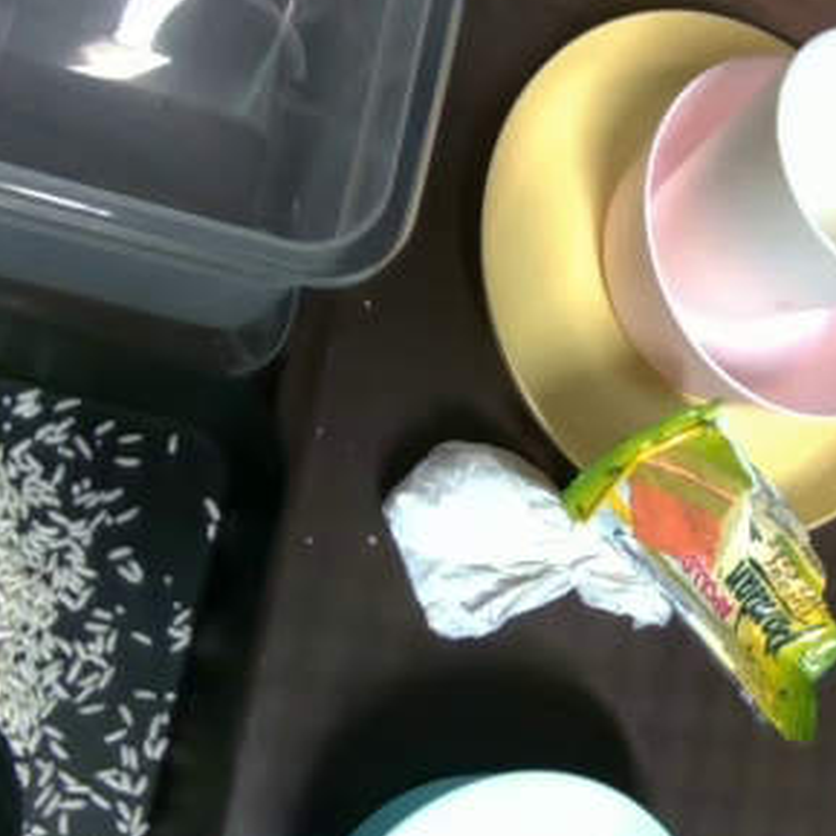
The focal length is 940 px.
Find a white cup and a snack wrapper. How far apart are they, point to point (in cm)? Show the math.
White cup: pixel (822, 212), depth ≈ 26.2 cm
Snack wrapper: pixel (675, 496), depth ≈ 27.7 cm
Gap in the image plane ≈ 8.9 cm
Depth gap = 27.7 - 26.2 = 1.5 cm
Straight-line distance = √(gap in the image plane² + depth gap²) = √(8.9² + 1.5²) = 9.0 cm
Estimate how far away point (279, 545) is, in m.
0.27
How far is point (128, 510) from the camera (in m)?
0.26
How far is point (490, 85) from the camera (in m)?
0.32
